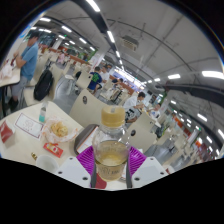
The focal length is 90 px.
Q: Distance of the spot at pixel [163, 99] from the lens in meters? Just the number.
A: 6.10
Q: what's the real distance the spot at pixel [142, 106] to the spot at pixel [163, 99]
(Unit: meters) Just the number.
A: 5.06
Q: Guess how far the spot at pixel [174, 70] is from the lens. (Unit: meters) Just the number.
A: 3.38
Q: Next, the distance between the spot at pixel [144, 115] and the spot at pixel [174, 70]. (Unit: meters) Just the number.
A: 3.93
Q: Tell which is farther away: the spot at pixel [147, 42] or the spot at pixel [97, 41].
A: spot at pixel [97, 41]
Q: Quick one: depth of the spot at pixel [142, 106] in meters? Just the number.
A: 2.30
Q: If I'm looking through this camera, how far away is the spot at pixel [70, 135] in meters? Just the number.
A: 0.32
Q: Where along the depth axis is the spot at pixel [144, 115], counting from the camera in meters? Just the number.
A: 1.65
